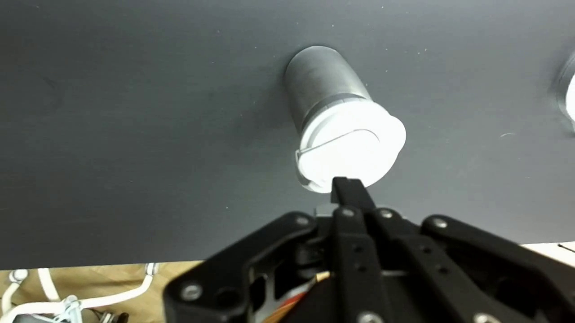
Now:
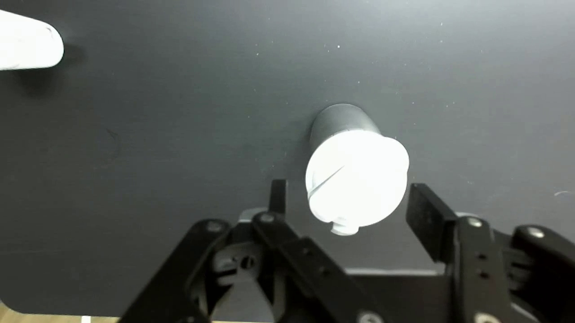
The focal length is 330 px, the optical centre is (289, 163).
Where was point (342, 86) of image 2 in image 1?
[316, 28]
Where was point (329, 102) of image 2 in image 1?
[303, 44]
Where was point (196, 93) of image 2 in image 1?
[148, 33]
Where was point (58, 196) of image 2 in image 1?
out of view
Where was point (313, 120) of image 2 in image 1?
[286, 64]
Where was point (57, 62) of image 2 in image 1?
out of view
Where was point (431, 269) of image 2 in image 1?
[390, 204]
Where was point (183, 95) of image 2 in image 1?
[133, 35]
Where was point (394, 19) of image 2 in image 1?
out of view
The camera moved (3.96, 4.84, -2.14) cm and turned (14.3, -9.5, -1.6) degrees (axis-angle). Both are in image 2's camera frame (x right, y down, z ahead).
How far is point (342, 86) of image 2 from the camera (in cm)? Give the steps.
In image 1: (316, 28)
Lens distortion: small
Without the rotation = (316, 28) rotated by (-14.3, 9.5, 1.6) degrees = (371, 116)
Parallax in y = 116 - 86 = 30 px
Pixels from centre = 116 - 163 = -47 px
Depth = (focal length * move down - pixels from centre * move ahead) / parallax = (330 * 4.84 - (-47) * (-2.14)) / 30 = (1597.2 - 100.58) / 30 = 1496.62 / 30 = 49.9 cm
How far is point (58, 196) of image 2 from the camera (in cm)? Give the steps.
In image 1: out of view, so can't triangulate
Estimated depth ~ 59.8 cm
